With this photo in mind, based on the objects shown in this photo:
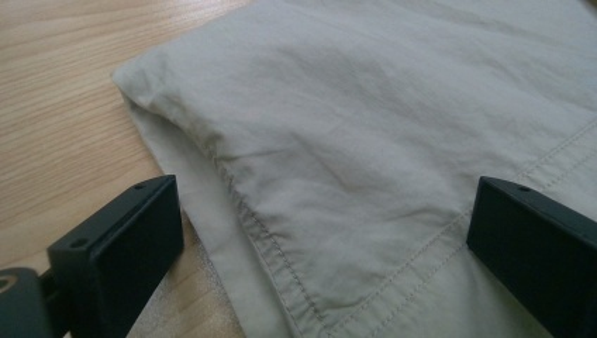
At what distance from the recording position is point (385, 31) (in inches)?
4.87

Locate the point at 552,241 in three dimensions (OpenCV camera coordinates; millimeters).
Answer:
(53, 15, 63)

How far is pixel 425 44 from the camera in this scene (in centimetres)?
12.1

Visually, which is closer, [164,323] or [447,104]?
[164,323]

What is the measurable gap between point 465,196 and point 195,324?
0.086 meters

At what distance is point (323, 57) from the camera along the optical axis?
0.351 ft

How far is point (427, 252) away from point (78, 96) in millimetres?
138

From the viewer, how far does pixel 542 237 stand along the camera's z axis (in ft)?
0.214

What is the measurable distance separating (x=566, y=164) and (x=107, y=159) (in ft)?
0.504

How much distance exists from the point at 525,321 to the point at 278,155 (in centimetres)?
7.8

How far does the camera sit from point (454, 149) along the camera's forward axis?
3.83 inches

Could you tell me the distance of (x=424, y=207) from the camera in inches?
3.51

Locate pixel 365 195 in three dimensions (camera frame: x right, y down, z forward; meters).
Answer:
(0.020, 0.008, 0.090)

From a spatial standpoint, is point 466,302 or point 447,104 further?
point 447,104

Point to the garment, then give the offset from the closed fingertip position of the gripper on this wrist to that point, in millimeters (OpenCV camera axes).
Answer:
(352, 106), offset (9, -29, -11)

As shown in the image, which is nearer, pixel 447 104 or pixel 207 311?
pixel 207 311

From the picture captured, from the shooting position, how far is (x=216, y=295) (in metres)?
0.082

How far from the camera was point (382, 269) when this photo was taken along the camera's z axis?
81 mm
